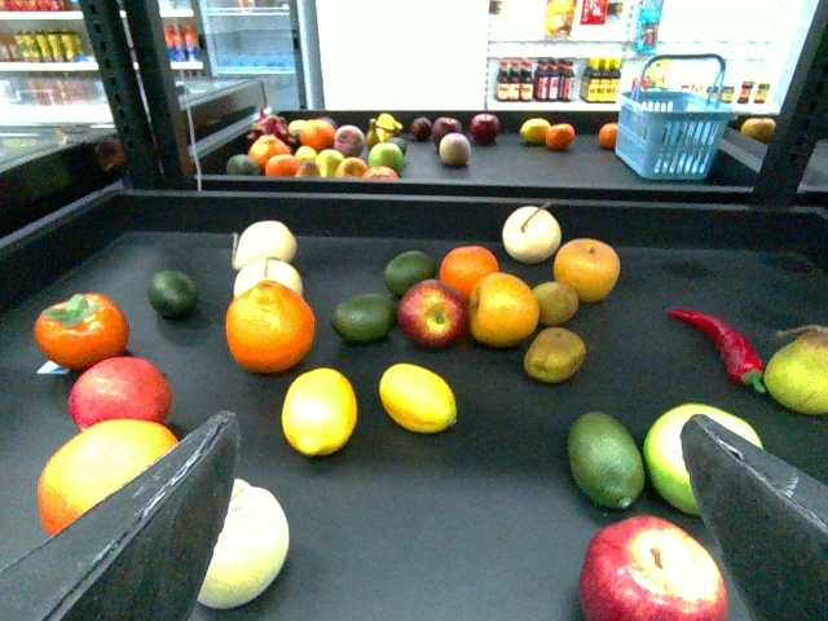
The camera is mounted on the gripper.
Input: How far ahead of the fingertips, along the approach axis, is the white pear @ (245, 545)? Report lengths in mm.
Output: Roughly 140 mm.
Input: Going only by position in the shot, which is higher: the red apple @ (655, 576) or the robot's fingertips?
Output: The robot's fingertips.
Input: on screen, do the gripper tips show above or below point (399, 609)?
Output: Above.
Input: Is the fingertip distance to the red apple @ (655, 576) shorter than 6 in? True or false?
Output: False.
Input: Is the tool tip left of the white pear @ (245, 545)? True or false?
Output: False.
